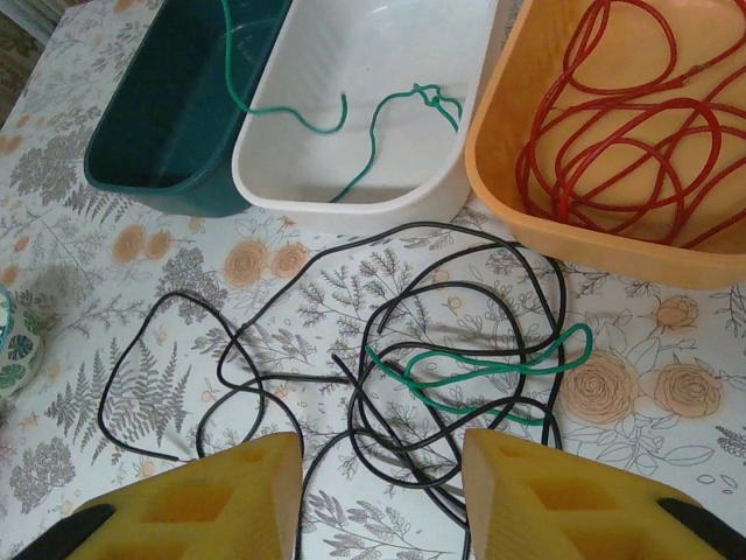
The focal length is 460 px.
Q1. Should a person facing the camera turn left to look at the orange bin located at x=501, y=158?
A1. yes

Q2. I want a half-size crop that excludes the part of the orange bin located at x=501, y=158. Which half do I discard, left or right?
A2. right

